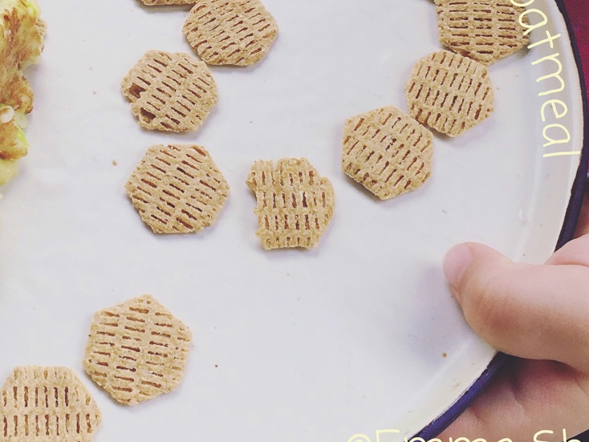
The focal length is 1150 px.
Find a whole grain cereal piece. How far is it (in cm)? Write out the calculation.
Location: (136, 350)
Edges: (93, 379), (180, 320)
Size in pixels = sqrt((180 - 93)^2 + (379 - 320)^2) = 105 px
Real size: about 2.3 cm
Depth = focal length * real size / size in pixels = 1150 * 2.3 / 105 = 25.2 cm
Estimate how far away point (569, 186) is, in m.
0.27
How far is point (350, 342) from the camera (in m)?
0.26
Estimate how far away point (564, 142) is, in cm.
27.4
